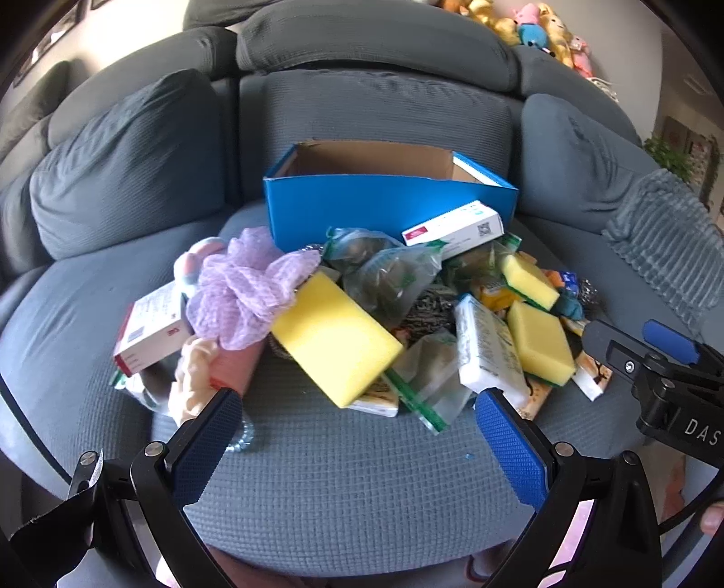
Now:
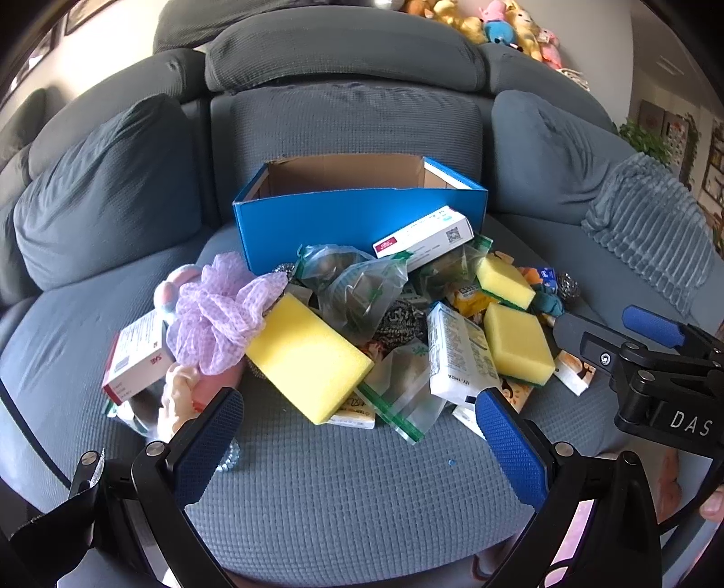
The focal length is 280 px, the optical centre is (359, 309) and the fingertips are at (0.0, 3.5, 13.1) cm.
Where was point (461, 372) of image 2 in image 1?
[490, 364]
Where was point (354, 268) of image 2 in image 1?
[387, 253]
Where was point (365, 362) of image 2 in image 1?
[396, 347]
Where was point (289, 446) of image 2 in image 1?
[306, 429]
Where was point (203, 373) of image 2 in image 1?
[224, 348]
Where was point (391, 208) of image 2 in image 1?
[421, 198]
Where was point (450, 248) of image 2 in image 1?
[479, 242]
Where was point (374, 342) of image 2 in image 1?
[401, 329]
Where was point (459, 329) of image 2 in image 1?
[487, 322]
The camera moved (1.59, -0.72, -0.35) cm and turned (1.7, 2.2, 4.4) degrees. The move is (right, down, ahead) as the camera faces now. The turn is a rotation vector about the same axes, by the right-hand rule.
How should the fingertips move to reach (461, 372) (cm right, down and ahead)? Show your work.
In image 1: (490, 364)
Lens distortion: too large to triangulate
Depth ≈ 17.9 cm
Right of the camera ≈ 7.0 cm
Down from the camera ≈ 4.3 cm
From the fingertips = (right, down, depth) - fingertips = (7.0, 4.3, 17.9) - (0.0, 3.5, 13.1) = (7.0, 0.8, 4.8) cm
Would the fingertips close on that exact spot? no
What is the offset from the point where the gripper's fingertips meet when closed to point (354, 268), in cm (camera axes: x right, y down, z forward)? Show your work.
In image 1: (387, 253)
Lens distortion: small
Corrected for the turn = (387, 253) rotated by (-1.7, -2.2, -4.4) degrees = (372, 260)
Disparity in x = 372 - 354 = 18 px
Pixels from centre = 372 - 359 = 13 px
Depth = (focal length × move right - pixels from centre × move ahead) / disparity = (280 × 1.59 - 13 × (-0.35)) / 18 = (445.2 - (-4.55)) / 18 = 449.75 / 18 = 25.0 cm
Right of the camera = (x - centre x) × depth / focal length = (354 - 359) × 25.0 / 280 = -0.4 cm
Down from the camera = (y - centre y) × depth / focal length = (268 - 309) × 25.0 / 280 = -3.7 cm
From the fingertips = (right, down, depth) - fingertips = (-0.4, -3.7, 25.0) - (0.0, 3.5, 13.1) = (-0.4, -7.2, 11.9) cm
Would the fingertips close on that exact spot? no
